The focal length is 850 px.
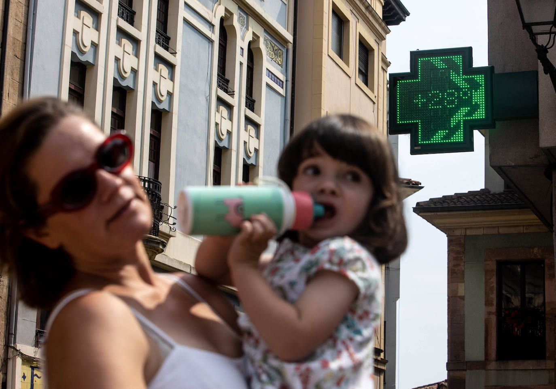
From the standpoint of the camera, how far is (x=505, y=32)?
13445 mm

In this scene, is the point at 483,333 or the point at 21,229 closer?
the point at 21,229

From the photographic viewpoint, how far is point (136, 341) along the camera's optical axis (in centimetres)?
202

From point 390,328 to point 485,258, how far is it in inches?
597

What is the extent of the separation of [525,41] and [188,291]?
38.5 ft

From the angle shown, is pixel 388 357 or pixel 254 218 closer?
pixel 254 218

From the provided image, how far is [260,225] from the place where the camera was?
7.29 ft

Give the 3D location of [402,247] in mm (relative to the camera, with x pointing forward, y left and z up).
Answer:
(2625, -385, -165)

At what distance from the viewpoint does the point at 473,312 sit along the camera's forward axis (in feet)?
78.7

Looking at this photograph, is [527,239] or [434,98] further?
[527,239]

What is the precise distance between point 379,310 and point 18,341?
12219 mm

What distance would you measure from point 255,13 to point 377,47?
30.7 feet

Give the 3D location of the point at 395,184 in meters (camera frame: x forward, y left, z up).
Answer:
(2.58, -0.36, 0.03)

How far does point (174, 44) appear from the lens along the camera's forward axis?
1841cm

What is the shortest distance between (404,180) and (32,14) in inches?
645

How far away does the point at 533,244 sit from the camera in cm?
2405

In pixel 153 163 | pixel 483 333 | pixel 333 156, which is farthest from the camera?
pixel 483 333

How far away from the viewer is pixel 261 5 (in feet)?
75.7

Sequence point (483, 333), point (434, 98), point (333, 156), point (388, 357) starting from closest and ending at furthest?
point (333, 156) → point (434, 98) → point (483, 333) → point (388, 357)

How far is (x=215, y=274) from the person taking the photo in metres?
2.60

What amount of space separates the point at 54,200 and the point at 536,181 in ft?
41.4

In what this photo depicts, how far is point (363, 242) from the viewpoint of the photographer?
2.50m

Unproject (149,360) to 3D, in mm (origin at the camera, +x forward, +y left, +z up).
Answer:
(2066, 314, -405)
